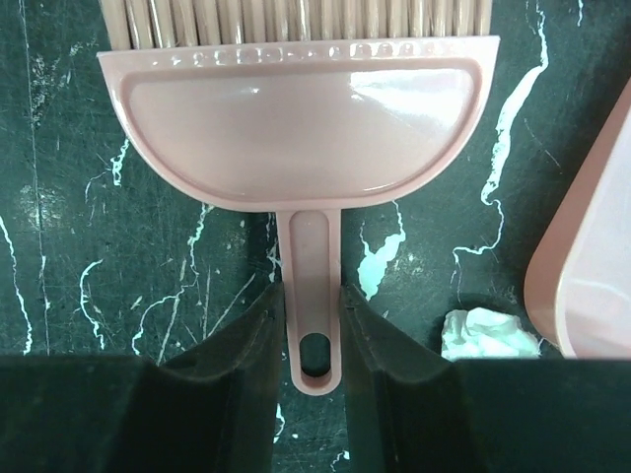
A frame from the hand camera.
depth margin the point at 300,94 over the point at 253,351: 3.5 centimeters
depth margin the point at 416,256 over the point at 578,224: 2.6 centimeters
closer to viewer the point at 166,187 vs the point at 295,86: The point at 295,86
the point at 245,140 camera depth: 12.2 centimeters
